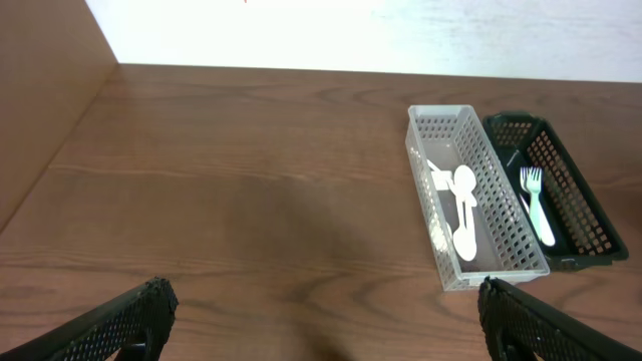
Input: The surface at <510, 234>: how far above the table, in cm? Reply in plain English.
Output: Relative to the table, the height of the surface at <510, 234> is 5.6cm.
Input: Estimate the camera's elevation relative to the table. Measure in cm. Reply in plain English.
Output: The camera is 50.0cm above the table.
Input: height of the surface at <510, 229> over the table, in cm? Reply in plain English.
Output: Relative to the table, the height of the surface at <510, 229> is 6.0cm.
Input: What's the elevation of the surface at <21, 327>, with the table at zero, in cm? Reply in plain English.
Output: Measured up from the table, the surface at <21, 327> is at 0.0cm.
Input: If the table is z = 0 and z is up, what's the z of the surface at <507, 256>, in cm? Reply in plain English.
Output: Measured up from the table, the surface at <507, 256> is at 3.0cm.
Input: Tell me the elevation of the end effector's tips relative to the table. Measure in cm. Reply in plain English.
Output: The fingertips are 40.3cm off the table.
